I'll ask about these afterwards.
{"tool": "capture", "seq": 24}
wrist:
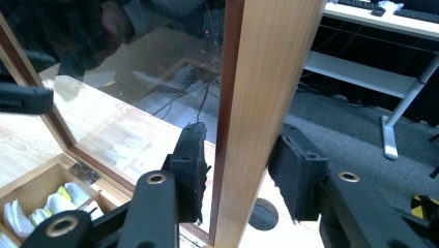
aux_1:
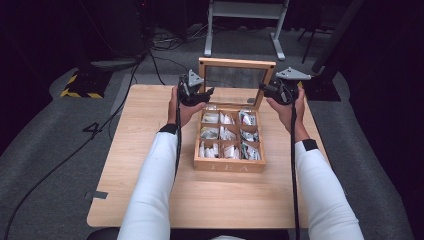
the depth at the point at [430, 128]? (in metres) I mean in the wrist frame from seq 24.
1.76
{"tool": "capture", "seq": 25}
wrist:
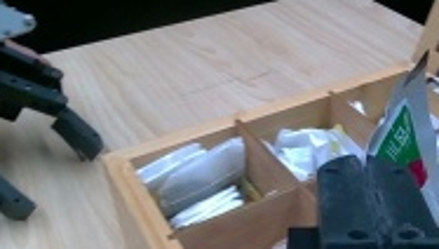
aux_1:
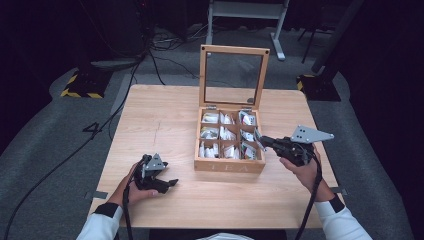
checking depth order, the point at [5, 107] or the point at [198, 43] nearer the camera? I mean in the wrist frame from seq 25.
point at [5, 107]
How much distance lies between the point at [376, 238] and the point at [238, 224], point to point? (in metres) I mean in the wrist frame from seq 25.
0.18
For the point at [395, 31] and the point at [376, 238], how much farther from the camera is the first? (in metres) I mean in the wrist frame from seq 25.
0.51
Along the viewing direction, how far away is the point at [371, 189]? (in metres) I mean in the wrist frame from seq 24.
0.06
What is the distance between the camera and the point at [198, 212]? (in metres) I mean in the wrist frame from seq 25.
0.28
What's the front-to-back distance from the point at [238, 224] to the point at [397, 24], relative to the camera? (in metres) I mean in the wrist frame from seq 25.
0.34
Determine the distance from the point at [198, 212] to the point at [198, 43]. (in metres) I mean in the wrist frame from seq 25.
0.33
